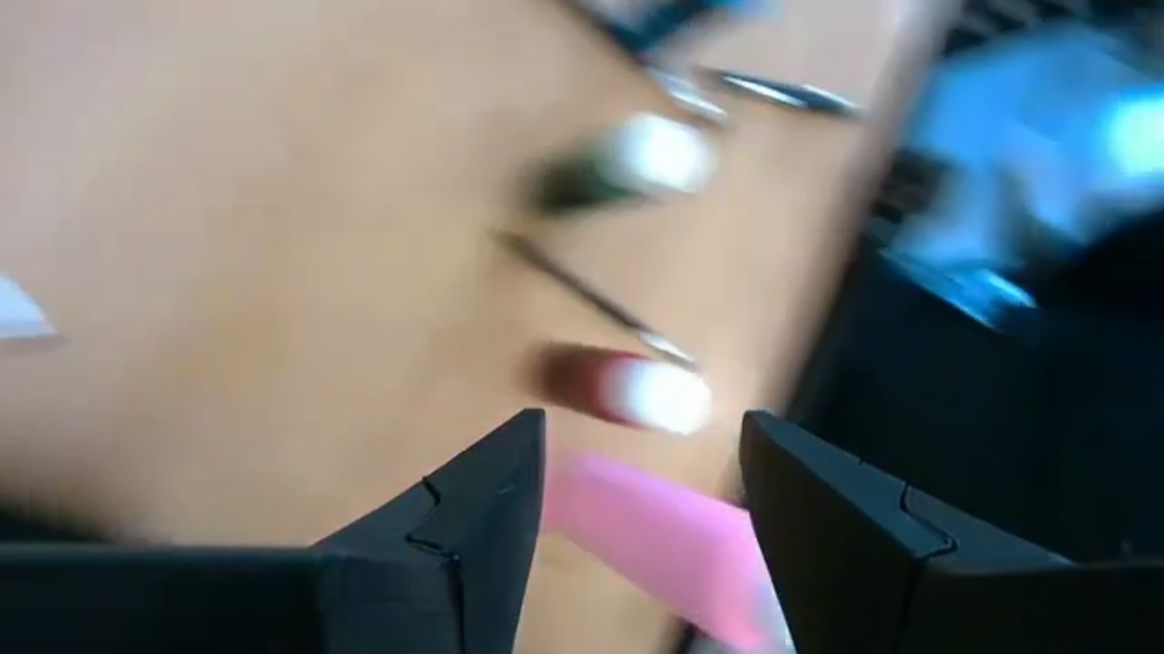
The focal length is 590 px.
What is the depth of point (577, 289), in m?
0.33
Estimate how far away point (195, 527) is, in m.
0.24
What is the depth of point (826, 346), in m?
0.43
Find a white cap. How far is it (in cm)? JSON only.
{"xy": [657, 393], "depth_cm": 23.7}
